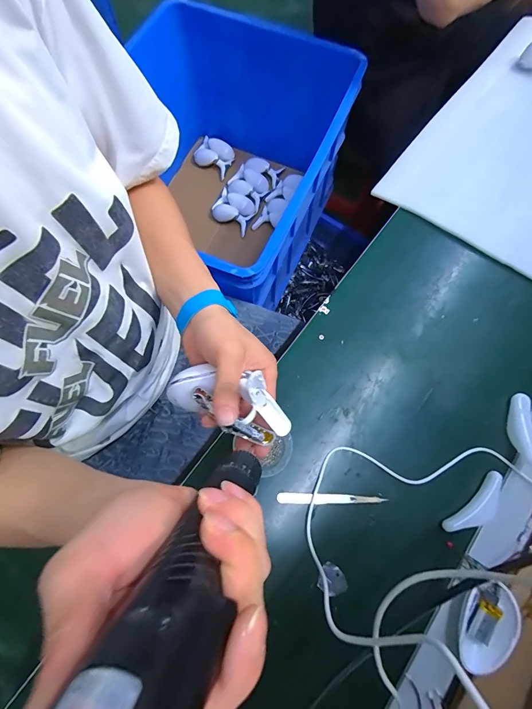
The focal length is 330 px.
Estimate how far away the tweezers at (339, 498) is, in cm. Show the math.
Edges: (276, 498), (385, 501)
Real size parallel to the image plane: about 12.7 cm
Size in pixels = sqrt((385 - 276)^2 + (501 - 498)^2) = 109 px
Distance from the camera = focal length * real size / size in pixels = 330 * 12.7 / 109 = 38.4 cm
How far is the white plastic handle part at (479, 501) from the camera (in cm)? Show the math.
Edges: (502, 475), (447, 533)
Real size parallel to the image plane: about 8.9 cm
Size in pixels = sqrt((502 - 447)^2 + (533 - 475)^2) = 80 px
Distance from the camera = focal length * real size / size in pixels = 330 * 8.9 / 80 = 36.7 cm
